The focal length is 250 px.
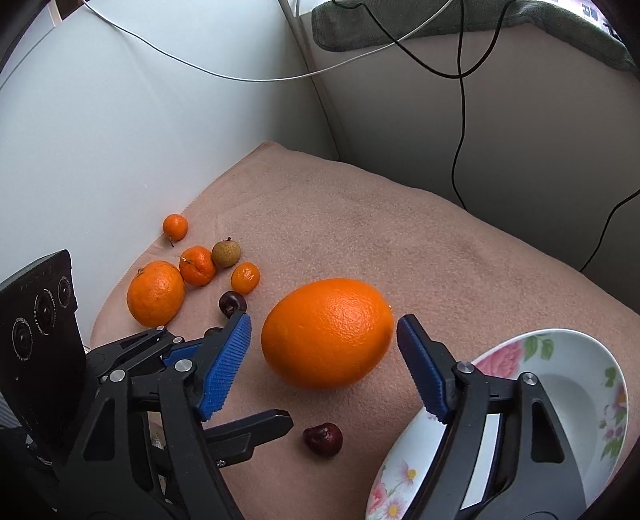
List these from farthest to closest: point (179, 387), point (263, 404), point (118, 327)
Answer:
1. point (118, 327)
2. point (263, 404)
3. point (179, 387)

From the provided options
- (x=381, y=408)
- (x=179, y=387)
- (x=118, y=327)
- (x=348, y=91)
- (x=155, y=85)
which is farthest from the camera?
(x=348, y=91)

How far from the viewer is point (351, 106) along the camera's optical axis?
1.188 ft

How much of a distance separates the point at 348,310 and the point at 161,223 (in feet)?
1.064

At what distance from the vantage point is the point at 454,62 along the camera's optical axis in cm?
18.3

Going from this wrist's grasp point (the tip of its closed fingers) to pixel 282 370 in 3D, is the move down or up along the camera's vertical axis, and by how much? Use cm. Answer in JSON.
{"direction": "down", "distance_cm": 2.3}

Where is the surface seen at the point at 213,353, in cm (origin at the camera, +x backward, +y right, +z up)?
(-8.0, -4.0, -3.8)

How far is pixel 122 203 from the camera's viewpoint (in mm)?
248

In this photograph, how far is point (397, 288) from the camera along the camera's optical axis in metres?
0.171

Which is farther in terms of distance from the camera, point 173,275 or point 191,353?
point 173,275

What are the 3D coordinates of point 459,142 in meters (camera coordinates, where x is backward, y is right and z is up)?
(-0.261, 0.178, 0.144)

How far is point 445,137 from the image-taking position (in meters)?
0.273

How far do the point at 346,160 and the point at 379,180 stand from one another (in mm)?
285

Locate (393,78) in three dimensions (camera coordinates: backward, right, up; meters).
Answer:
(-0.260, 0.097, 0.234)

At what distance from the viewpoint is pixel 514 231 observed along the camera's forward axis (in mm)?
284

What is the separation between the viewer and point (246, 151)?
35.9cm

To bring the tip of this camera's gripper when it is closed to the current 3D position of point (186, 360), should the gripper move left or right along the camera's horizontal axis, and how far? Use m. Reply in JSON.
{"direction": "left", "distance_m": 0.050}

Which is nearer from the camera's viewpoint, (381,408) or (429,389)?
(429,389)

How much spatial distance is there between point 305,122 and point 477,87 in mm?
307

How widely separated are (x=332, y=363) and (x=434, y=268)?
0.355 ft

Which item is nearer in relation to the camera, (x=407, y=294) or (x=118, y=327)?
(x=407, y=294)

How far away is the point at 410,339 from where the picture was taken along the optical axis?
3.84 inches

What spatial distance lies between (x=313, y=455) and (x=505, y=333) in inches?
5.94

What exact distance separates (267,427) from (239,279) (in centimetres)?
13.7

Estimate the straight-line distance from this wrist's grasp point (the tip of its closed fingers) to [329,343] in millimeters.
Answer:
23

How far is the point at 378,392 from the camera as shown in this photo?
0.134 metres

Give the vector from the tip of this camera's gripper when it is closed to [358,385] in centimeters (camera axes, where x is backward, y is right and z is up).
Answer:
(-1.2, 2.2, -4.9)
